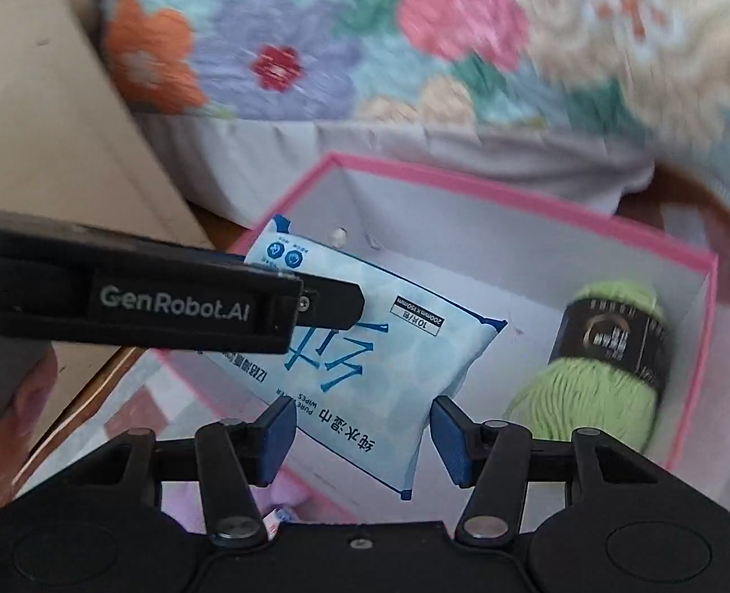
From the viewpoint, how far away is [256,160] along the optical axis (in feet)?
1.316

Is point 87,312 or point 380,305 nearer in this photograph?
point 87,312

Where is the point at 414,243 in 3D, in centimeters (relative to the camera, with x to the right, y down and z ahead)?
(4.1, -4.5, 35.0)

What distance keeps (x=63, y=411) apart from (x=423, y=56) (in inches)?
20.21

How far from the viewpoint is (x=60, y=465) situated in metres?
0.332

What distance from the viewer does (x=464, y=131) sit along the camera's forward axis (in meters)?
0.304

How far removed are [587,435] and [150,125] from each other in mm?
541

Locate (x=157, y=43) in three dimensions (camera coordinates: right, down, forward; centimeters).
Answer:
(-20.0, -24.8, 31.9)

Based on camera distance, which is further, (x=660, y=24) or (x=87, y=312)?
(x=660, y=24)

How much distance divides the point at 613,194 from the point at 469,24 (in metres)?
0.157

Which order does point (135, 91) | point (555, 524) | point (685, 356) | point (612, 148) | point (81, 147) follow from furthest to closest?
point (135, 91) → point (81, 147) → point (612, 148) → point (685, 356) → point (555, 524)

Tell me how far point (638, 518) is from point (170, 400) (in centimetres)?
38.2

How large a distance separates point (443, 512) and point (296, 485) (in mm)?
98

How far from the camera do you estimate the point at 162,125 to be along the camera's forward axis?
0.438 metres

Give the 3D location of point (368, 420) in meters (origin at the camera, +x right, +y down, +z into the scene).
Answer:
(0.001, 0.042, 0.138)

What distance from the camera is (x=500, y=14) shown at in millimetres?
200

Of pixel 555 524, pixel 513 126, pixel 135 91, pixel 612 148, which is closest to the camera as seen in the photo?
pixel 555 524

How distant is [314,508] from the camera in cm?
25.8

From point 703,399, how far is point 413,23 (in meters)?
0.344

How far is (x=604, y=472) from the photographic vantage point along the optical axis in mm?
76

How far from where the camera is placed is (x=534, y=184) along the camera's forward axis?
31.8 cm

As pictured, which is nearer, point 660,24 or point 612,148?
point 660,24

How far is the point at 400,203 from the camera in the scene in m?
0.315
